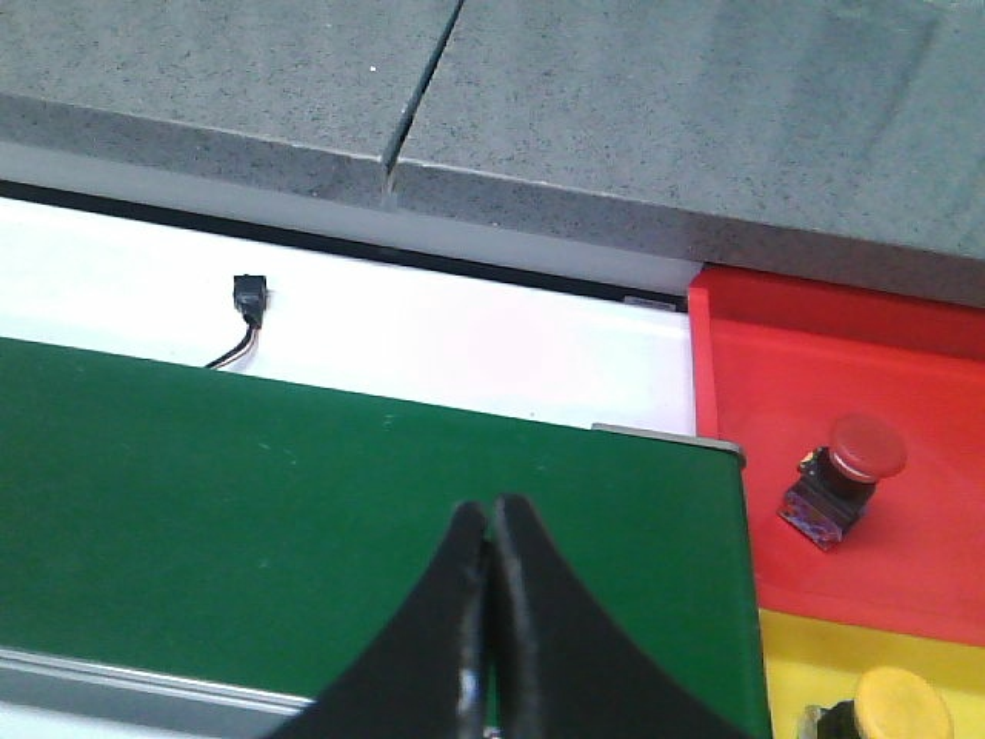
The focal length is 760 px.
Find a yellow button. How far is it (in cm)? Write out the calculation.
Pixel: (898, 707)
Opposite edges: (854, 702), (944, 702)
Span in the image = 944 - 854 = 90 px
Real span ≈ 3.6 cm
Depth = focal length × real span / span in the image = 760 × 3.6 / 90 = 30.4 cm
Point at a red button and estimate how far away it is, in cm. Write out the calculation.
Pixel: (867, 447)
Opposite edges: (830, 448), (905, 448)
Span in the image = 905 - 830 = 75 px
Real span ≈ 3.7 cm
Depth = focal length × real span / span in the image = 760 × 3.7 / 75 = 37.5 cm
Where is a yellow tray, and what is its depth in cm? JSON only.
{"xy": [816, 658], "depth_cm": 38.0}
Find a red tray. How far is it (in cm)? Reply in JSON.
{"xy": [794, 354], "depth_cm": 53.1}
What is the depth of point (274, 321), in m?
0.51
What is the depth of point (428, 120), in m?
0.52
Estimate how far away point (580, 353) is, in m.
0.52
